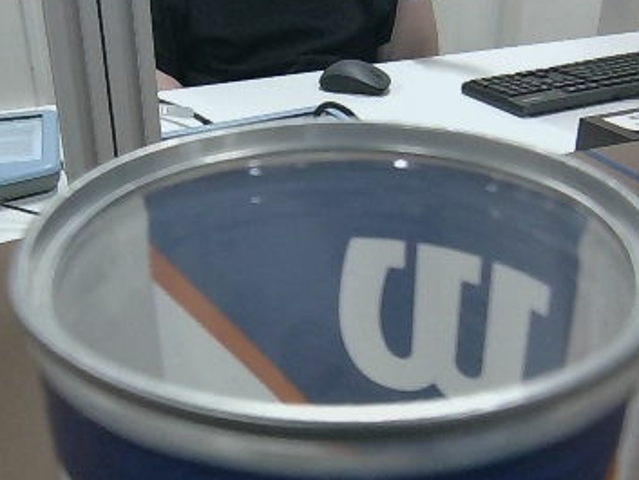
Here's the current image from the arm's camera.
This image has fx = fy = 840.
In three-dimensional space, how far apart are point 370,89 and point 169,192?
108 cm
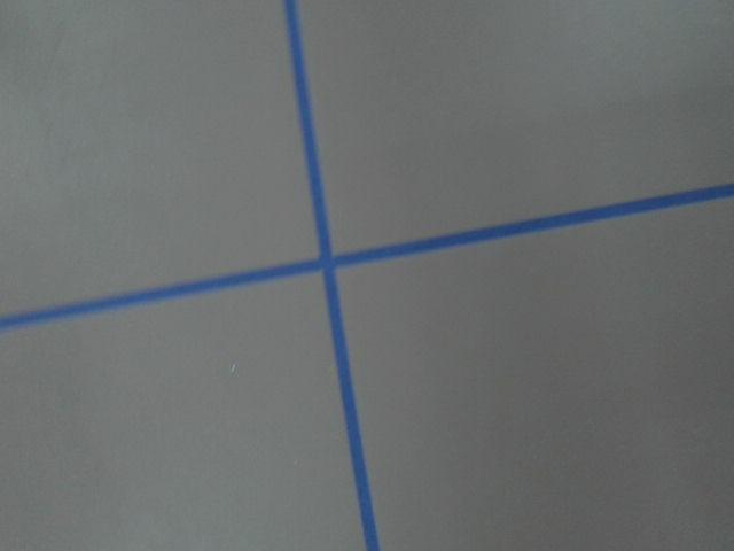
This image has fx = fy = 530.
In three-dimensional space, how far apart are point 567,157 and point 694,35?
14 cm
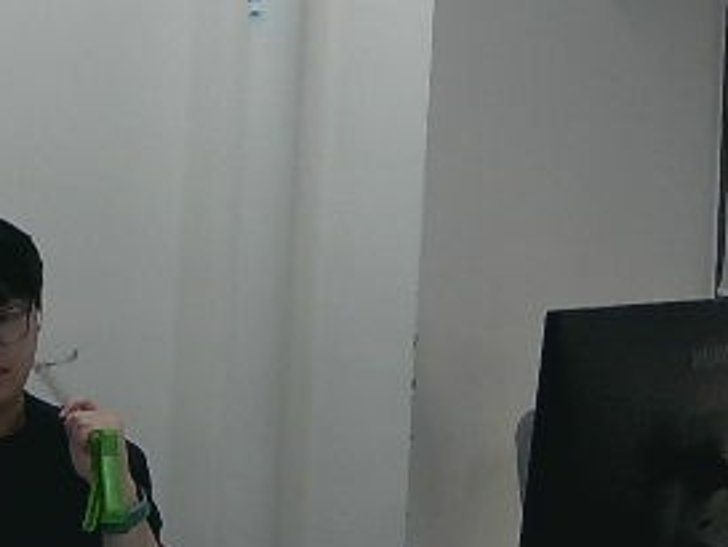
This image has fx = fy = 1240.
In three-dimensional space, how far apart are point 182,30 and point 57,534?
150 cm
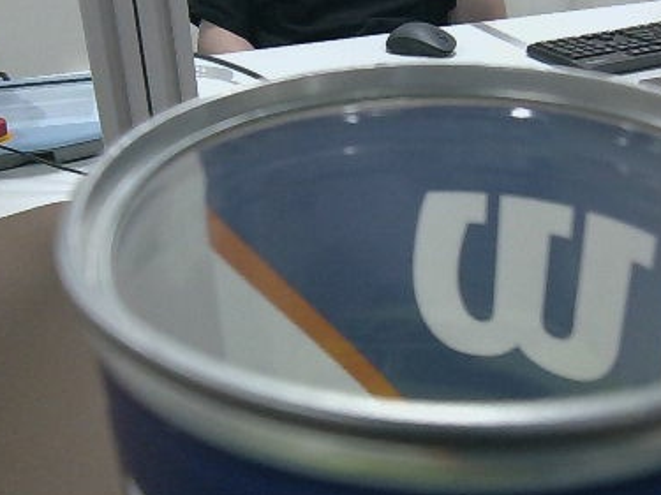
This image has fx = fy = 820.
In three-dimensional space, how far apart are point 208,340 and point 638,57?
107 cm
